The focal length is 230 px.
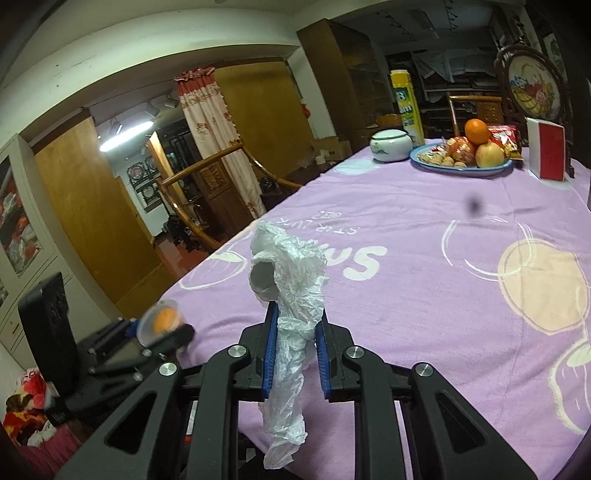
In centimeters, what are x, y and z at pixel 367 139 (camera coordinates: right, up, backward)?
(74.0, 118.2, -210.1)

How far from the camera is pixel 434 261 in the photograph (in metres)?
0.246

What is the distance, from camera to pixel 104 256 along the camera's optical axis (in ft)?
3.831

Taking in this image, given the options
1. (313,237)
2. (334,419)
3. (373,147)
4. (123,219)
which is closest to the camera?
(334,419)

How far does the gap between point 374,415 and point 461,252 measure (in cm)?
27.6

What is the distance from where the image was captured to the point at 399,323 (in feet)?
0.657

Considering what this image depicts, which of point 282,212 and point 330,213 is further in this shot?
point 282,212

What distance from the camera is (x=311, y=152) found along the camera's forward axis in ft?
8.327

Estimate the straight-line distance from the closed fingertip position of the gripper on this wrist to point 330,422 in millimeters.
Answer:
97

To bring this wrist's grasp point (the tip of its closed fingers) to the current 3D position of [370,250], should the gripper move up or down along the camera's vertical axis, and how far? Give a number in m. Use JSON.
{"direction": "up", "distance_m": 0.038}

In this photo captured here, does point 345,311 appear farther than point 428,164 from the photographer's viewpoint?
No

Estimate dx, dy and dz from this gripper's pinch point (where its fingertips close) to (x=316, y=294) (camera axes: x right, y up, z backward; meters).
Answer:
(0.008, 0.016, 0.021)

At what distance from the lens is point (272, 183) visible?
6.711ft

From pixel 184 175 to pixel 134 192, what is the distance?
14.126 feet

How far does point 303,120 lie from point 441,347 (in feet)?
9.101

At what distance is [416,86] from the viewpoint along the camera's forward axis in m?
3.486

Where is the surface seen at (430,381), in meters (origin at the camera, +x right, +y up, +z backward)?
(0.043, -0.042, -0.055)

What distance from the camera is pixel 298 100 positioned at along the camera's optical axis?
89.40 inches

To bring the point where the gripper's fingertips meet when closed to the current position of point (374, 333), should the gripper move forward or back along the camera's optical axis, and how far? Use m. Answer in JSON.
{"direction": "forward", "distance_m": 0.073}

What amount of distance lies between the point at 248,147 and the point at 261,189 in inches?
16.79

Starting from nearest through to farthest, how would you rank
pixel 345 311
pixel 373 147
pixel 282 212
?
pixel 345 311 → pixel 282 212 → pixel 373 147

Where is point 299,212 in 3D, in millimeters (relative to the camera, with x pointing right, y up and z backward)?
(6, 88, -500)

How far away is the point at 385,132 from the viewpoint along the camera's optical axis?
606 millimetres

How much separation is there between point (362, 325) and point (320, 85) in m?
2.683

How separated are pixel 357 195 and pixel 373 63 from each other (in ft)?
10.840

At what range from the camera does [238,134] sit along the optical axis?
5.924ft

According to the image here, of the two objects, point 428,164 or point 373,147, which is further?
point 373,147
